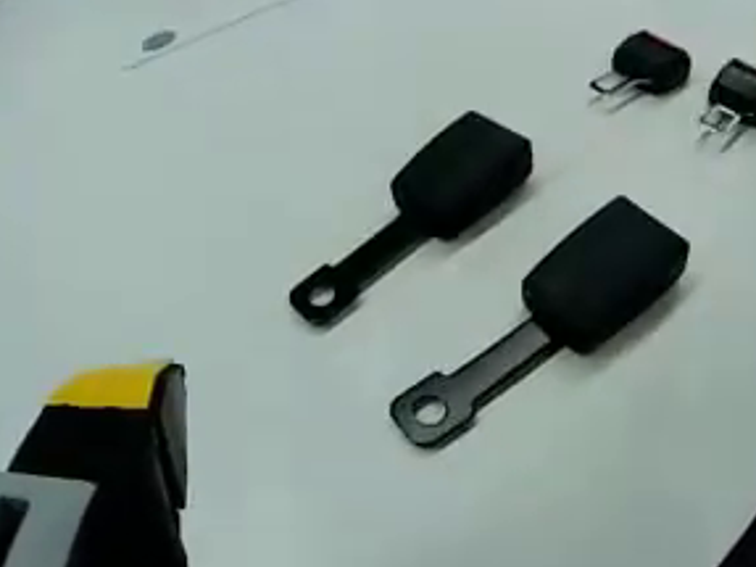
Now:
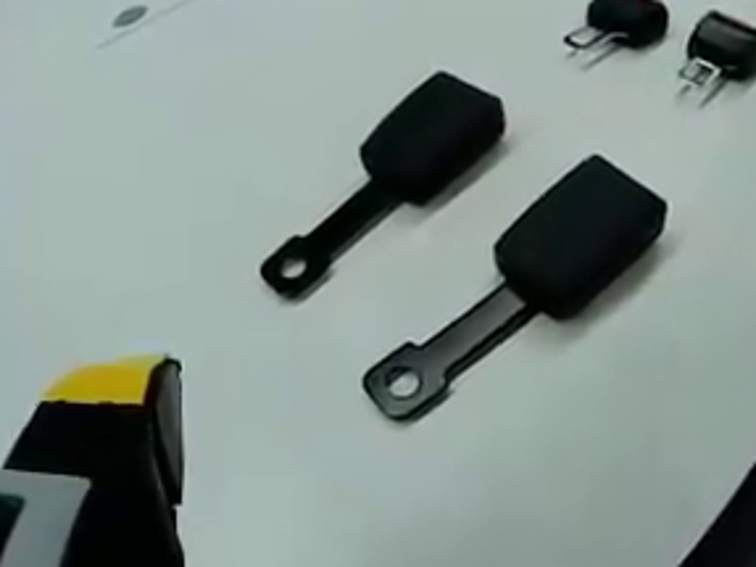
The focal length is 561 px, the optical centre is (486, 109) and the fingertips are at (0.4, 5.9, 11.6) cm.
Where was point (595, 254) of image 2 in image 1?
[618, 291]
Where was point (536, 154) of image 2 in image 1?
[563, 193]
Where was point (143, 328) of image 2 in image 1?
[159, 342]
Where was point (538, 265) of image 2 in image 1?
[563, 300]
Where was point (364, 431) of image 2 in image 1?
[388, 457]
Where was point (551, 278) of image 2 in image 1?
[576, 313]
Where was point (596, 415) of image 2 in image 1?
[617, 448]
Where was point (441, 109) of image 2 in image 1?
[472, 147]
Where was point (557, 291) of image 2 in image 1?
[581, 326]
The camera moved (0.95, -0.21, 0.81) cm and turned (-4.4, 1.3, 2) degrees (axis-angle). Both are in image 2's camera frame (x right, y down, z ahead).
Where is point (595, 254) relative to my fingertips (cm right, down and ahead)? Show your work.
In image 1: (618, 291)
Lens distortion: too large to triangulate
Depth by eye ≈ 23.9 cm
Right of the camera ≈ 4.8 cm
Down from the camera ≈ 6.4 cm
Offset = (right, down, depth) − fingertips = (4.8, 6.4, 23.9) − (0.4, 5.9, 11.6) = (4.4, 0.5, 12.3) cm
Between the fingers? no
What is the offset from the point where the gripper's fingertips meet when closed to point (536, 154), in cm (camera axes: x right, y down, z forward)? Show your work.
In image 1: (563, 193)
Lens distortion: too large to triangulate
Depth by eye ≈ 31.7 cm
Right of the camera = (x − centre x) × depth ÷ focal length = (536 − 486) × 31.7 ÷ 561 = 2.8 cm
Down from the camera = (y − centre y) × depth ÷ focal length = (154 − 109) × 31.7 ÷ 561 = 2.5 cm
Offset = (right, down, depth) − fingertips = (2.8, 2.5, 31.7) − (0.4, 5.9, 11.6) = (2.4, -3.4, 20.1) cm
Between the fingers? no
